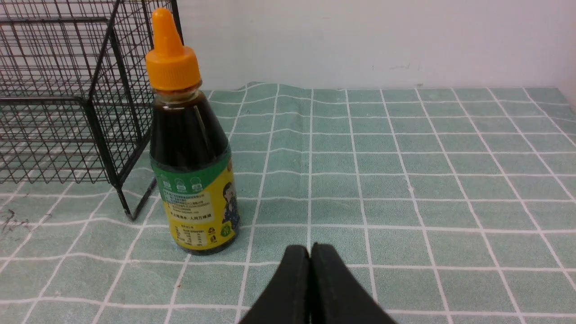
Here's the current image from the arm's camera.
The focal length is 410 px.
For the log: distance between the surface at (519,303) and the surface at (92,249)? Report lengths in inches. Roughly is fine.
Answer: ~13 inches
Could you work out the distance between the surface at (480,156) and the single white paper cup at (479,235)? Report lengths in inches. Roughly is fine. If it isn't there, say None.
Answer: None
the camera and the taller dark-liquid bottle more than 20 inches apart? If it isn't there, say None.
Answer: no
